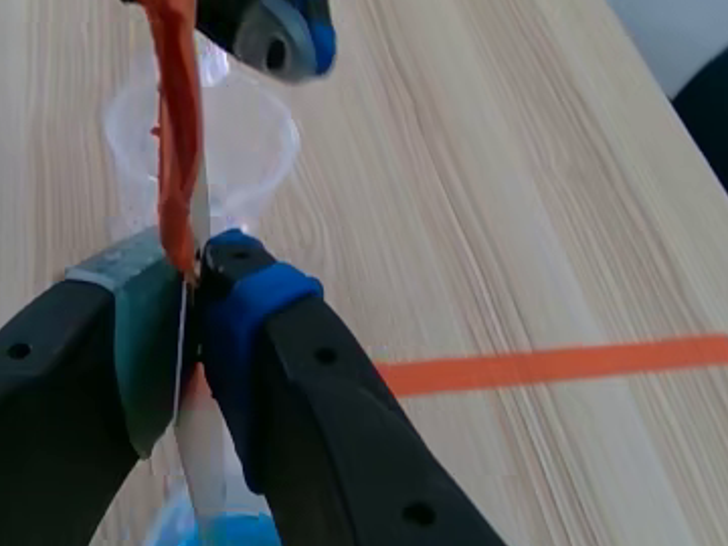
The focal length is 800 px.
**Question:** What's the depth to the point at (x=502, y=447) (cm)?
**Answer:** 43.6

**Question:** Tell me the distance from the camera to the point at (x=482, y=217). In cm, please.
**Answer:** 52.6

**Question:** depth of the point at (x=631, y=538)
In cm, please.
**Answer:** 42.8

